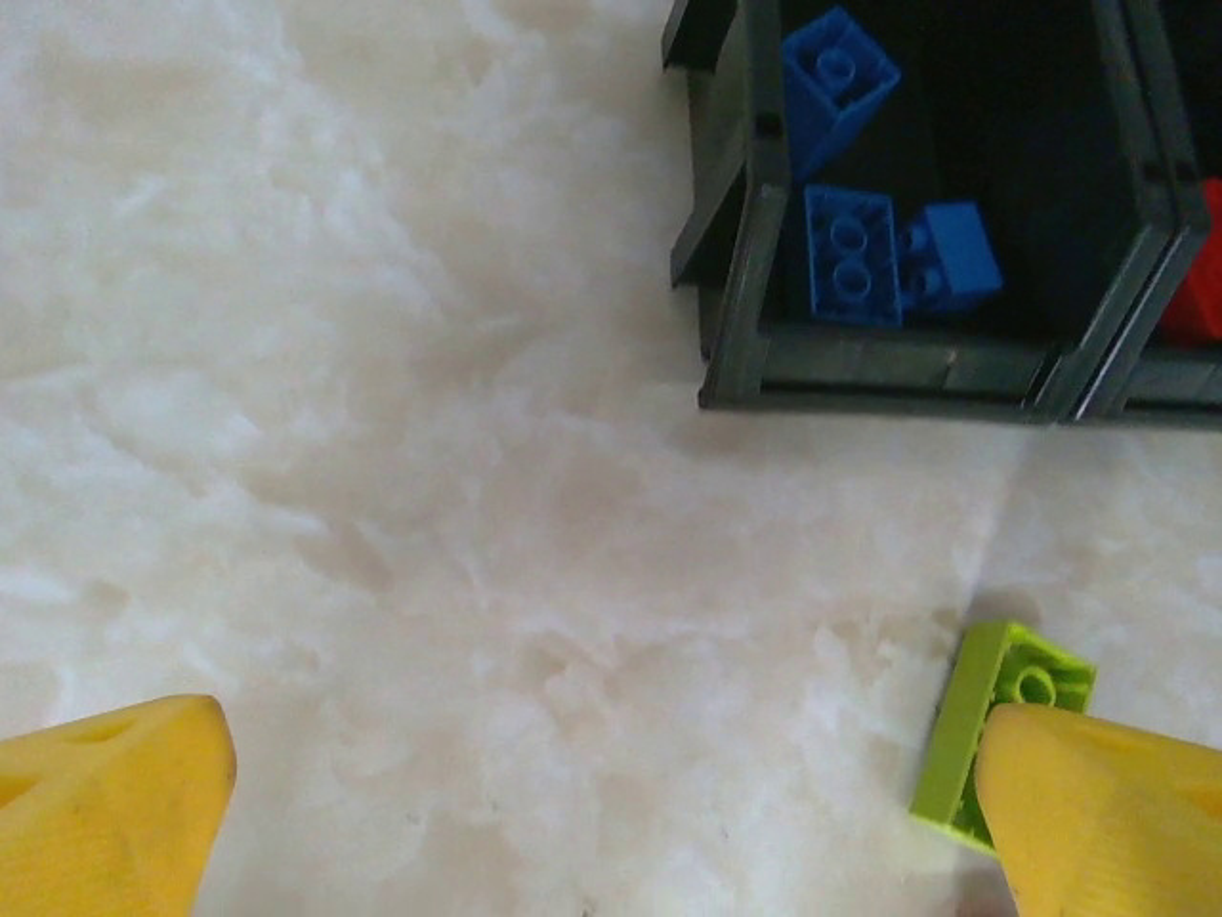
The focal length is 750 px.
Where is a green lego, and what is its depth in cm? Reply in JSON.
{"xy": [1007, 663], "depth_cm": 22.7}
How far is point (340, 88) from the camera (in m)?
0.255
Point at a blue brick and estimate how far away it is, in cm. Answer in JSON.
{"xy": [948, 266], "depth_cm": 24.0}
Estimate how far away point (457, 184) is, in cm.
25.4
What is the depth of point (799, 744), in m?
0.225
